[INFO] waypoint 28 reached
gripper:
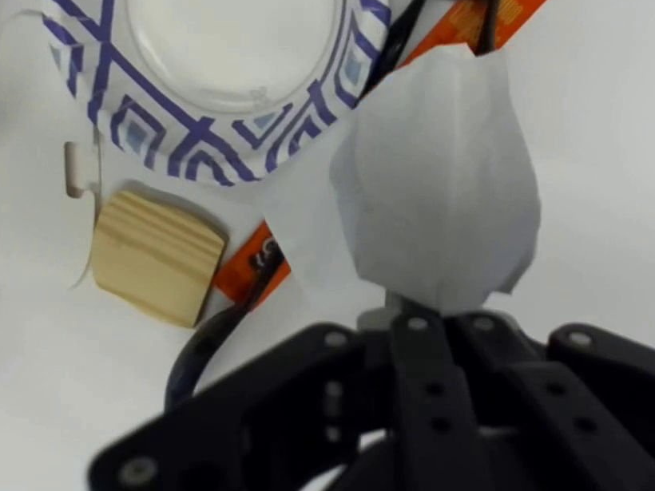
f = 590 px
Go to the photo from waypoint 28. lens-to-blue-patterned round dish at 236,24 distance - 0.261 metres
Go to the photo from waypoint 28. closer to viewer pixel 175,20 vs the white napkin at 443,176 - the white napkin at 443,176
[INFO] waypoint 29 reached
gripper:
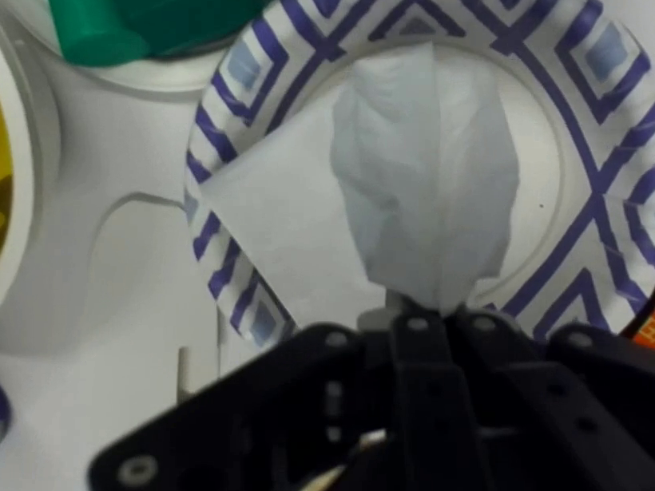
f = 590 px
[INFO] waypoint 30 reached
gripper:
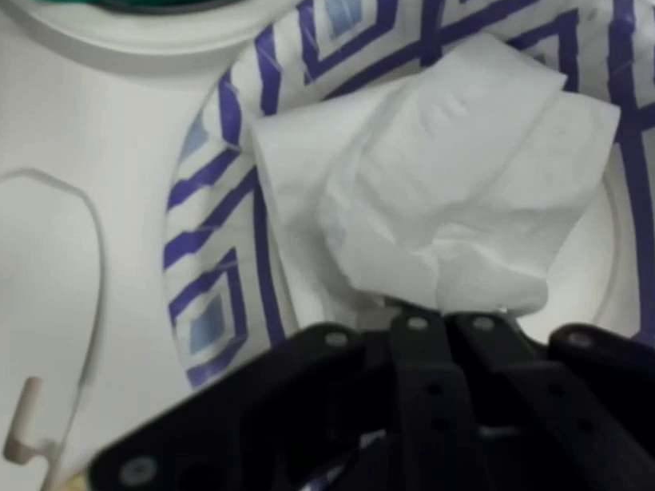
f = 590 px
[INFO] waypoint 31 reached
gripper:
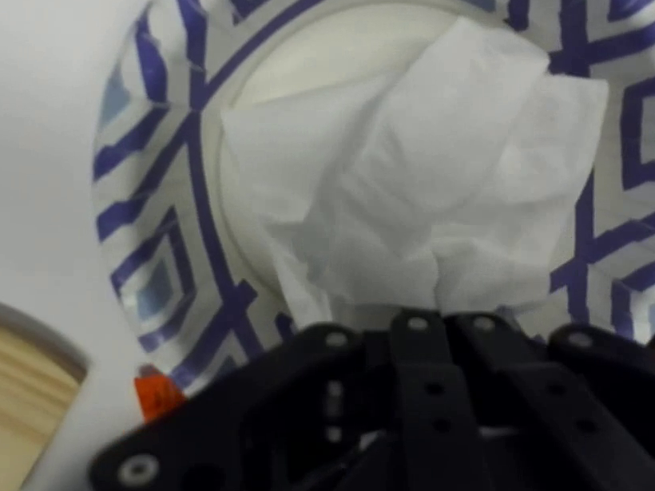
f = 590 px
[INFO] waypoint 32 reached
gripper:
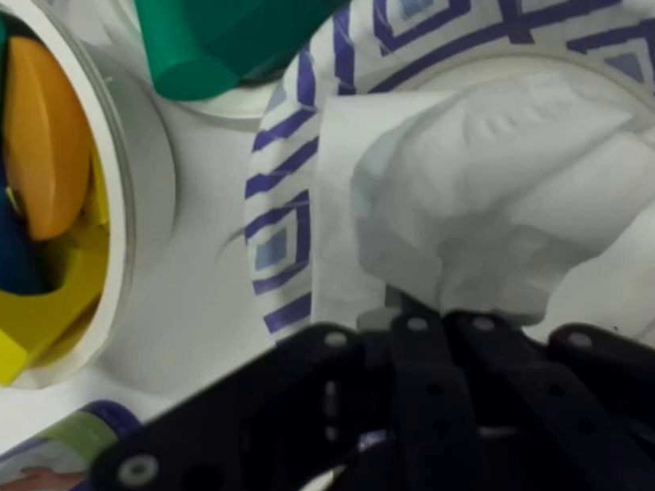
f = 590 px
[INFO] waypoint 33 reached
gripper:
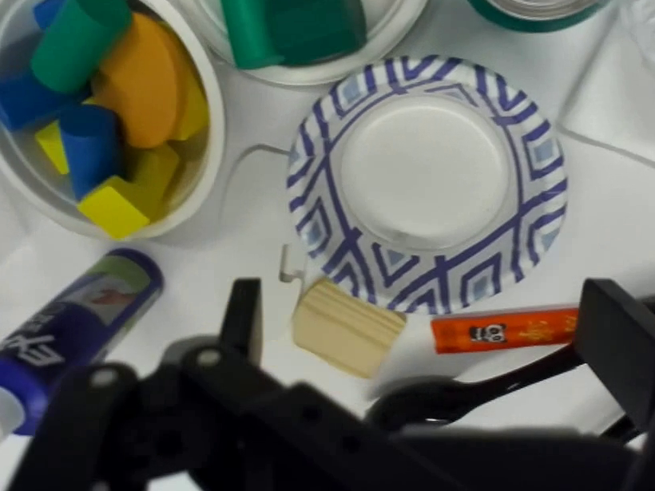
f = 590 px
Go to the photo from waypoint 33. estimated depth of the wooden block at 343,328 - 0.401 metres
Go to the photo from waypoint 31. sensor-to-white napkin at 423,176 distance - 0.144 metres
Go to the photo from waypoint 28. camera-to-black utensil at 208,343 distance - 0.293 metres
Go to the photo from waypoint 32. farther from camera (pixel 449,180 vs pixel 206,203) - pixel 206,203
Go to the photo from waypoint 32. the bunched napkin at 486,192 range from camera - 0.138 metres
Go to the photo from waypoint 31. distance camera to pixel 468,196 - 0.145 metres
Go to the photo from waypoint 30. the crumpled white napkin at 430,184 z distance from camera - 0.140 metres
